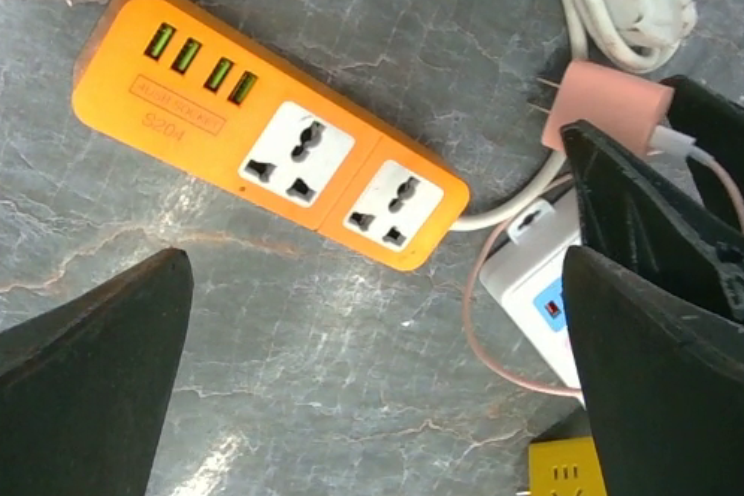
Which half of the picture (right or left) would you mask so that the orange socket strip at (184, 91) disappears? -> Left.
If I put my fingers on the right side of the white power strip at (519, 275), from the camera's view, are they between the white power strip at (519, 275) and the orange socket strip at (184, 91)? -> No.
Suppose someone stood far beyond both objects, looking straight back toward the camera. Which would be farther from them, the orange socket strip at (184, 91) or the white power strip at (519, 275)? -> The orange socket strip.
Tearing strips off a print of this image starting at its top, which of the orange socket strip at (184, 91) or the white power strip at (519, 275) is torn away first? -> The orange socket strip.
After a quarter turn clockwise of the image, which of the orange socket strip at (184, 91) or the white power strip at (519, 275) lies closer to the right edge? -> The orange socket strip.
